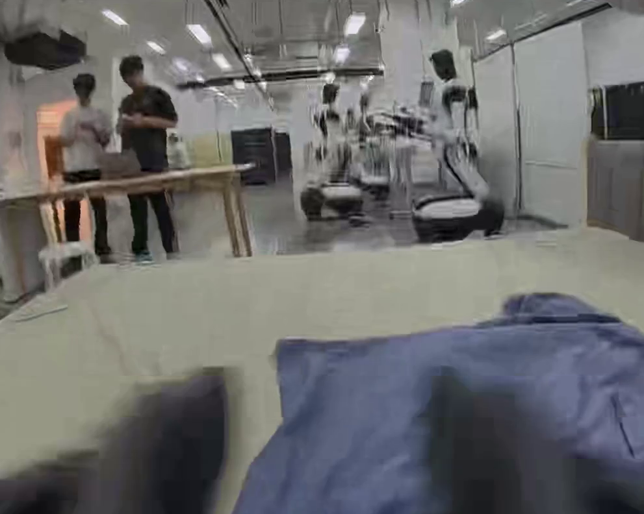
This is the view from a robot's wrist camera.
- What's the distance to the surface at (453, 222) from the camera position in m? No need to be exact. Answer in JSON.
- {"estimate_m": 2.6}
- How far is the surface at (199, 250) from where the picture was taken in m? No need to be exact. Answer in JSON.
- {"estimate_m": 3.4}
- Estimate how far from the lens the surface at (259, 313) is. Measure in m. No need to be exact. Answer in JSON.
- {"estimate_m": 0.8}
- Please tell me the depth of the surface at (301, 227) as seen from the camera. Measure in m. No need to be exact. Answer in JSON.
- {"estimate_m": 4.0}
- Tell me if the surface at (452, 127) is nearer to the camera than 1 m. Answer in JSON.
- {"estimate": false}
- Determine the distance from the surface at (453, 222) to the surface at (452, 127). Measure in m. No need to be exact. Answer in JSON.
- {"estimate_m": 0.7}
- What is the direct line distance between the surface at (301, 227) and the surface at (396, 329) in m? No need to be exact. Answer in JSON.
- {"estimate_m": 3.3}
- Tell me the distance from the viewpoint to the surface at (396, 329). Measure in m. No need to be exact. Answer in JSON.
- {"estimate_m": 0.7}
